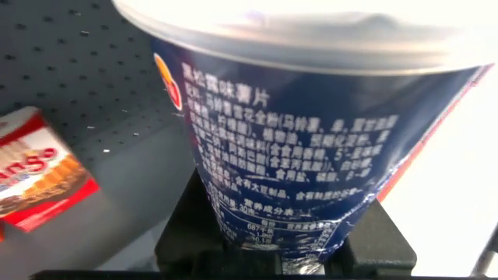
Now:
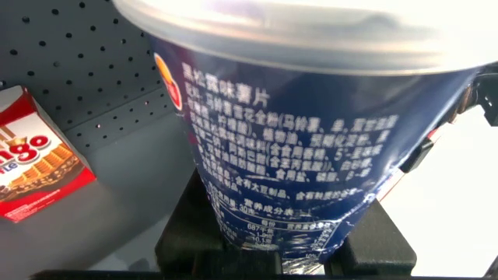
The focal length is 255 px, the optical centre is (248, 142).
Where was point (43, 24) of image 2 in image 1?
[51, 52]
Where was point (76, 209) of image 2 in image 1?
[82, 217]
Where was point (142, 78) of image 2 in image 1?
[138, 96]
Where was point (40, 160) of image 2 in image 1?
[50, 171]
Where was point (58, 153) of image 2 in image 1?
[66, 164]
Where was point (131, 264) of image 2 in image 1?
[132, 264]
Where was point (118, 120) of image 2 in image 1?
[119, 134]
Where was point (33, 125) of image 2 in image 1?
[43, 139]
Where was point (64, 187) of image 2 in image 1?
[71, 196]
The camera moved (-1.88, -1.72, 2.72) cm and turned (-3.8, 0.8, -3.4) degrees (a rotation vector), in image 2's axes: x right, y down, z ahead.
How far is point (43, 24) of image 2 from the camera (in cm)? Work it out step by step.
Same point in image 1: (51, 52)
Lens distortion: small
Corrected for the turn = (51, 52) rotated by (3.8, -0.8, 3.4) degrees = (46, 19)
Parallax in y = 19 - 24 = -5 px, too small to triangulate
Depth ~ 22.1 cm
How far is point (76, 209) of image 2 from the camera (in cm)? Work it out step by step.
Same point in image 1: (82, 217)
Lens distortion: small
Corrected for the turn = (82, 217) rotated by (3.8, -0.8, 3.4) degrees = (76, 190)
Parallax in y = 190 - 209 = -19 px
Pixels from centre = 190 - 142 = 48 px
Depth = (focal length * move down - pixels from centre * move ahead) / parallax = (255 * (-1.72) - 48 * 2.72) / (-19) = (-438.6 - 130.56) / (-19) = -569.16 / (-19) = 30.0 cm
